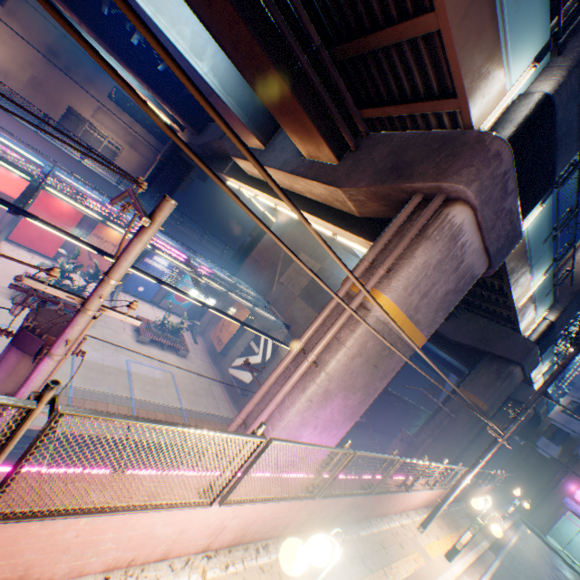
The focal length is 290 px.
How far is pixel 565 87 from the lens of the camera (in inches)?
259

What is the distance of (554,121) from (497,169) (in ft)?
6.83

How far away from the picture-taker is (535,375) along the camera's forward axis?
23.2m

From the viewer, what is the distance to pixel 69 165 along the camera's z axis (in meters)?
19.2

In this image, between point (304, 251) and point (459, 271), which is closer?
point (459, 271)

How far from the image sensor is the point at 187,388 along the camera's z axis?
19.0m

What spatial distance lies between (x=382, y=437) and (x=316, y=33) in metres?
44.7

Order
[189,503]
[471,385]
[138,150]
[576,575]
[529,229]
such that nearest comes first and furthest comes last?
1. [189,503]
2. [529,229]
3. [471,385]
4. [576,575]
5. [138,150]

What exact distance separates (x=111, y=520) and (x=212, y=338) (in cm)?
2305

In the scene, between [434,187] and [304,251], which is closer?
[434,187]

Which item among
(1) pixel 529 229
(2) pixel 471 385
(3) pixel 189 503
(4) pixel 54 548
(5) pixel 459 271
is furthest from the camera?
(2) pixel 471 385

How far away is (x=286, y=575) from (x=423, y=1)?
1056cm

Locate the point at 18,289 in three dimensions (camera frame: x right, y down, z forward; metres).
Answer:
(-5.96, -0.01, 6.37)

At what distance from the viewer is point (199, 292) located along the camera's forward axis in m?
14.2

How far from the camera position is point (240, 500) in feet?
13.8

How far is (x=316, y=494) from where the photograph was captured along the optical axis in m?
5.49

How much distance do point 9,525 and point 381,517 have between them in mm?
9568

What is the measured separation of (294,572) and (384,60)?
371 inches

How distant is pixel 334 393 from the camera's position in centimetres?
748

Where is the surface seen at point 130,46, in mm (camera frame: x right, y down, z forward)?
(-9683, -14815, 17656)

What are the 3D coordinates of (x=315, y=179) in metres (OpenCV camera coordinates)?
(0.86, -3.66, 9.63)

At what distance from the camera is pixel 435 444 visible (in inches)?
652

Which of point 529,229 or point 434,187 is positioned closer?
point 434,187
